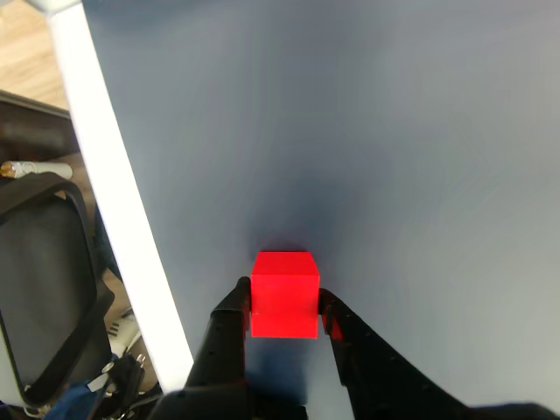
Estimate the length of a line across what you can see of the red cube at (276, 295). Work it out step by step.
Real span ~ 3.6 cm
Opposite edges: (251, 295), (318, 295)
Span in the image = 318 - 251 = 67 px
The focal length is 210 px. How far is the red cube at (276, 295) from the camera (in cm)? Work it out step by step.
Distance from the camera = focal length * real span / span in the image = 210 * 3.6 / 67 = 11.3 cm
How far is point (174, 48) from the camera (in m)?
0.131
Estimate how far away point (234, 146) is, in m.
0.142
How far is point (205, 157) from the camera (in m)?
0.144
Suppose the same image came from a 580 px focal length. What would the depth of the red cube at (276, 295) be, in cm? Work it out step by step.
Distance from the camera = focal length * real span / span in the image = 580 * 3.6 / 67 = 31.2 cm
